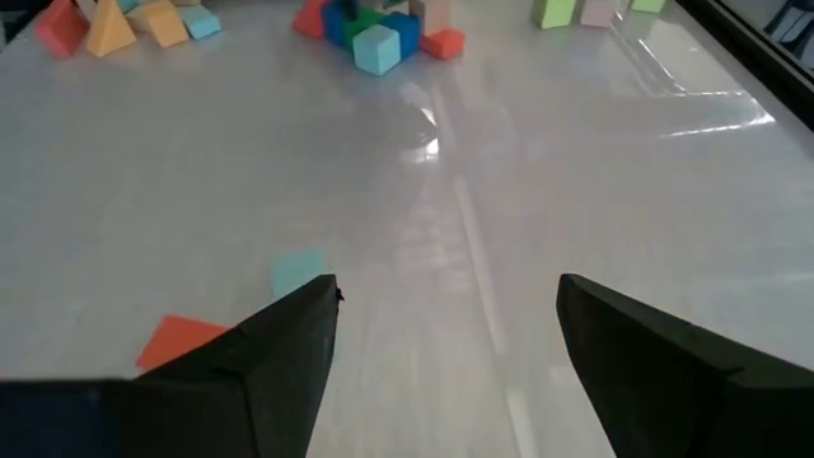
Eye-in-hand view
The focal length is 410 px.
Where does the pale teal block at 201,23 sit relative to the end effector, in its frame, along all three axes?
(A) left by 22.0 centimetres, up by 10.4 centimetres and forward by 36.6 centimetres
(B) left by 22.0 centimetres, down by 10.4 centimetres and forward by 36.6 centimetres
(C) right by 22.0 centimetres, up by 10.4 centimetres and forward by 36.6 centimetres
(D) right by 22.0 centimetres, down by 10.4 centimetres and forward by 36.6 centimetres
(A) left by 22.0 centimetres, up by 10.4 centimetres and forward by 36.6 centimetres
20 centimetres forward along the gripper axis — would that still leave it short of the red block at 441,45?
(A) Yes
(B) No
(A) Yes
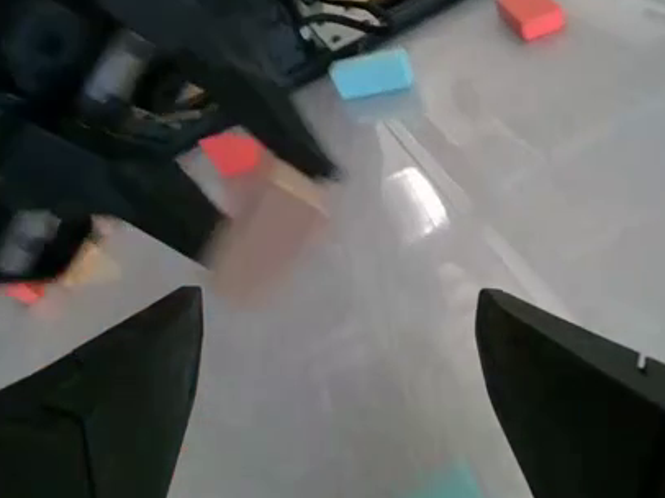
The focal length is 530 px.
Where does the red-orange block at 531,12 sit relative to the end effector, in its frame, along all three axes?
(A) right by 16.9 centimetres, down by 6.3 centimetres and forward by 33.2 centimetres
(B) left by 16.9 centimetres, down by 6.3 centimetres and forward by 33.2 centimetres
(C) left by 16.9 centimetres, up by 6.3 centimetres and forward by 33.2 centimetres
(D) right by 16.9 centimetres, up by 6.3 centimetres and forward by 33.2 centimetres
(D) right by 16.9 centimetres, up by 6.3 centimetres and forward by 33.2 centimetres
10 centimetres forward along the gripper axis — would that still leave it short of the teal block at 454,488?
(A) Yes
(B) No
(B) No
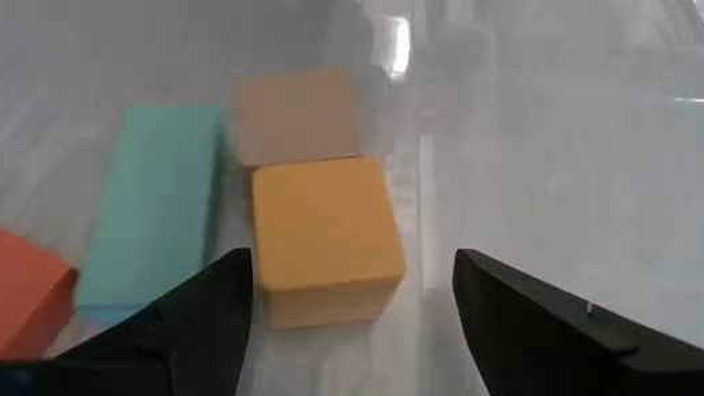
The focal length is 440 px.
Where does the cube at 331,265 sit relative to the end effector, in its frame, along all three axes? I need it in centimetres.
Left by 0.5 centimetres, up by 1.1 centimetres and back by 1.7 centimetres.
